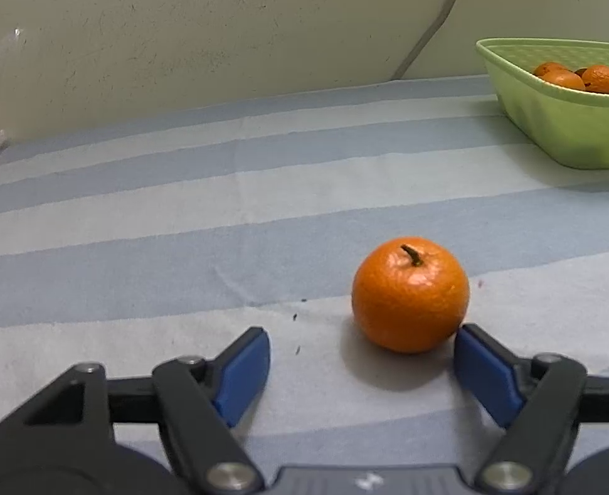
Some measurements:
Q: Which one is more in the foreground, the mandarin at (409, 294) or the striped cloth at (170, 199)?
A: The mandarin.
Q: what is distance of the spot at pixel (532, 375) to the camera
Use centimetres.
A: 9.9 centimetres.
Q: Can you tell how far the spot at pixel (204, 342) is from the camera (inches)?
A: 7.1 inches.
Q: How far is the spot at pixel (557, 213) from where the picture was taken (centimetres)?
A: 21.8 centimetres.
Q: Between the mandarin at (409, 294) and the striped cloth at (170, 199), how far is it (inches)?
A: 7.2 inches.
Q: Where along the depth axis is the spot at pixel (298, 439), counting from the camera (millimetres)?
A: 141 millimetres.
